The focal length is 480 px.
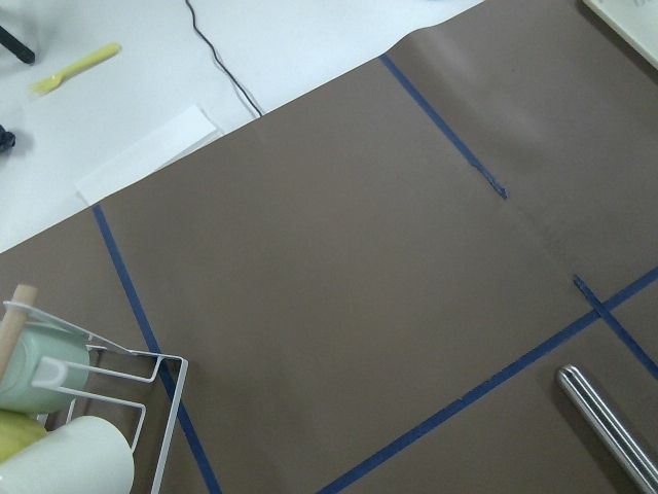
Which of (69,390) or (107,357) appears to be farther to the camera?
(107,357)

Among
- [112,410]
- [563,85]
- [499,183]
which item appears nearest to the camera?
[112,410]

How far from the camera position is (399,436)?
1.437 ft

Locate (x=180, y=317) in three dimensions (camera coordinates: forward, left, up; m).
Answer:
(0.501, 0.156, -0.071)

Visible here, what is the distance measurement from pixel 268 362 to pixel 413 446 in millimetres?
157

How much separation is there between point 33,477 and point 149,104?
0.583m

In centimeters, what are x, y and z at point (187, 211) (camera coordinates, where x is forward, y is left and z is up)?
(55.1, 16.3, 4.4)

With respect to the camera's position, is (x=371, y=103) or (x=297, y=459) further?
(x=371, y=103)

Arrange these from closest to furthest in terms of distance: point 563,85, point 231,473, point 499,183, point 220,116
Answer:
1. point 231,473
2. point 499,183
3. point 563,85
4. point 220,116

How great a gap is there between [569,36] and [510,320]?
1.273ft

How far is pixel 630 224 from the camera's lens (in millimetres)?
500

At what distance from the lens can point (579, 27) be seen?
0.611m

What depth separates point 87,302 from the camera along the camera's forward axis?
51.5 centimetres

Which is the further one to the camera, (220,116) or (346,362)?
(220,116)

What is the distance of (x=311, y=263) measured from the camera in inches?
20.17

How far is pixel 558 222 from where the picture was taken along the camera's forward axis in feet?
1.666

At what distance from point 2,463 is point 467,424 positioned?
362 mm

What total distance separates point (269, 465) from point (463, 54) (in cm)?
52.8

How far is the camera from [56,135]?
2.401ft

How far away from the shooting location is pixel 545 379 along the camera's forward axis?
447 mm

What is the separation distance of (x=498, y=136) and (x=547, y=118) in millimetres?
63

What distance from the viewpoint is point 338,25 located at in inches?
30.40

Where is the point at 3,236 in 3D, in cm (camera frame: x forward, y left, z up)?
(65.1, 44.5, 1.9)
